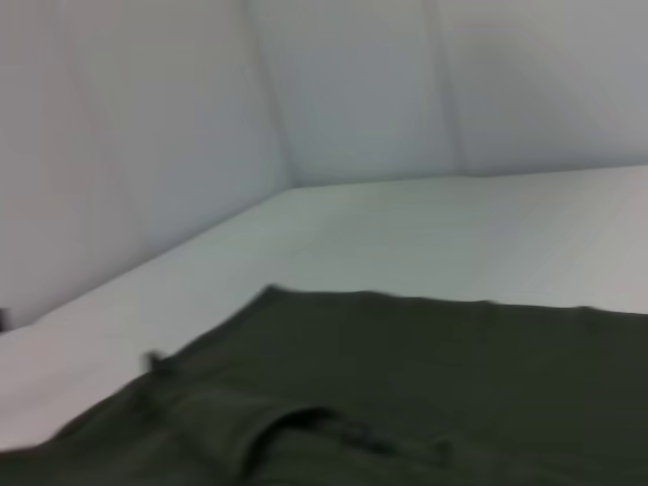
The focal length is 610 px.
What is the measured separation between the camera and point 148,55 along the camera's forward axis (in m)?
1.001

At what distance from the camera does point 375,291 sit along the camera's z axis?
66.3 cm

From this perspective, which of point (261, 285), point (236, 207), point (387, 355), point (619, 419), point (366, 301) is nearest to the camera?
point (619, 419)

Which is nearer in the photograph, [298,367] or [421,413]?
[421,413]

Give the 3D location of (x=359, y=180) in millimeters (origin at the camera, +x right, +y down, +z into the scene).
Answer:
(57, -124, 1161)

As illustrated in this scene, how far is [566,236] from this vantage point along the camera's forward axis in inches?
26.96

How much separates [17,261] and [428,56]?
677 mm

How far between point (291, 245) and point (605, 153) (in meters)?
0.466

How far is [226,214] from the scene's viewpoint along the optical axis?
1.138m

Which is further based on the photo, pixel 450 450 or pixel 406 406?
pixel 406 406

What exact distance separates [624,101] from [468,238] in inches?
11.94

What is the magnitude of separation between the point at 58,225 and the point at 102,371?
1.146ft

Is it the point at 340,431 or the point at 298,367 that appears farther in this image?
the point at 298,367

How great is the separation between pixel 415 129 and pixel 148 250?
1.608 ft

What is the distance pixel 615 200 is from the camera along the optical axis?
0.752 metres

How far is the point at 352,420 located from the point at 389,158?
0.718 metres

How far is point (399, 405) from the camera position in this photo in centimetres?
44.9

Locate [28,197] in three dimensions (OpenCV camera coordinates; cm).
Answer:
(-42.0, -6.7, 86.4)

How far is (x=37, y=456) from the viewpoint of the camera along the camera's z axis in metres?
0.490

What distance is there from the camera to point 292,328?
2.042 ft

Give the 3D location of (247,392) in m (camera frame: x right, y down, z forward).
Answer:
(-0.069, 0.123, 0.518)

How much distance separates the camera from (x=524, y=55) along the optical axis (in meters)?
0.882

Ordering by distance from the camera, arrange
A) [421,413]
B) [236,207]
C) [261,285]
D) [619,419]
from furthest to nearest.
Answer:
[236,207], [261,285], [421,413], [619,419]
